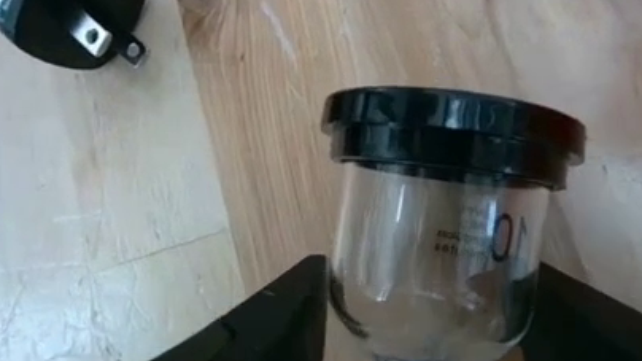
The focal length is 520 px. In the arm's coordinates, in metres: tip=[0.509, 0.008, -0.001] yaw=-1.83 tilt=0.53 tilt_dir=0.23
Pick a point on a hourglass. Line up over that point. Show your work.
Hourglass: pixel (444, 244)
Going straight down, the gripper lands at: (422, 277)
Error right in the picture ≈ 0.009 m
Error up in the picture ≈ 0.006 m
Picture right, in the arm's axes = (cos(yaw), sin(yaw)) = (cos(-1.83), sin(-1.83)) = (-0.256, -0.967)
Picture up, in the arm's axes = (-sin(yaw), cos(yaw)) = (0.967, -0.256)
Move = error right · picture right + error up · picture up = 0.009 · (-0.256, -0.967) + 0.006 · (0.967, -0.256) = (0.003, -0.010) m
New position = tip + move = (0.509, 0.008) + (0.003, -0.010) = (0.512, -0.002) m
Length of the move = √(0.003² + (-0.010)²) = 0.010 m
Lined up to begin with (within 0.02 m)? 0.010 < 0.02, so yes
